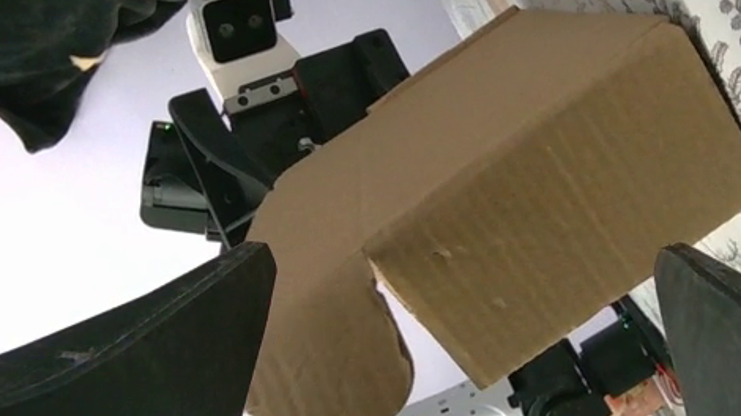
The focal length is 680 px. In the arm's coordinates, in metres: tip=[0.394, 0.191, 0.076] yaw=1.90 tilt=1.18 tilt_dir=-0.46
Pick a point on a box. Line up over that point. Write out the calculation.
Box: at (547, 158)
Where the gripper would land: (464, 249)
Gap right in the picture ~ -0.007 m (measured in the arm's xy plane; from this camera angle, the point appears right of the landing spot)
Gap up in the picture ~ -0.012 m (measured in the arm's xy plane; from this camera angle, the point appears above the landing spot)
Picture right, in the arm's axes = (cos(yaw), sin(yaw)) = (cos(1.90), sin(1.90)) = (-0.323, 0.946)
Picture up, in the arm's axes = (-sin(yaw), cos(yaw)) = (-0.946, -0.323)
Move = gap right * picture right + gap up * picture up = -0.007 * (-0.323, 0.946) + (-0.012) * (-0.946, -0.323) = (0.014, -0.003) m
Goal = tip + move = (0.394, 0.191) + (0.014, -0.003) = (0.408, 0.188) m
Length of the move = sqrt(0.014**2 + (-0.003)**2) = 0.014 m
Lined up already (within 0.02 m)? 0.014 < 0.02, so yes
